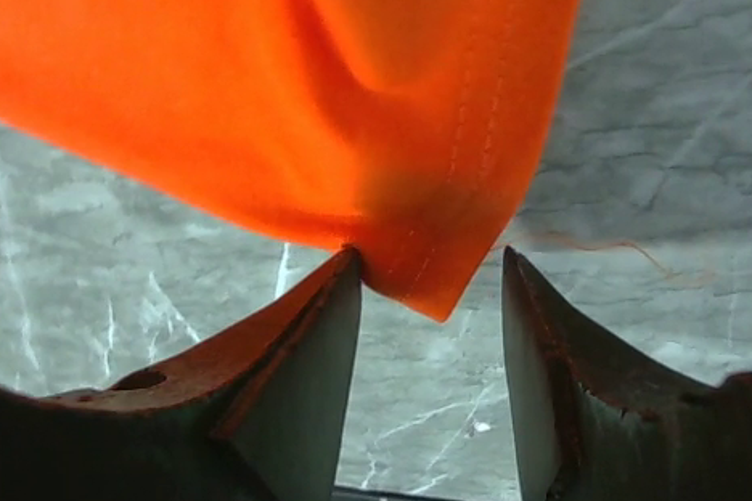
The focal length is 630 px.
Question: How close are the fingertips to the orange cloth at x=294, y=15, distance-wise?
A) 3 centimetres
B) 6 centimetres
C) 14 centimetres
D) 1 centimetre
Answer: B

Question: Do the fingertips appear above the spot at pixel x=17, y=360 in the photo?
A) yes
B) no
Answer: A

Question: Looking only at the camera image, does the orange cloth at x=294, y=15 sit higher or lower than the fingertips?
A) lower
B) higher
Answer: B

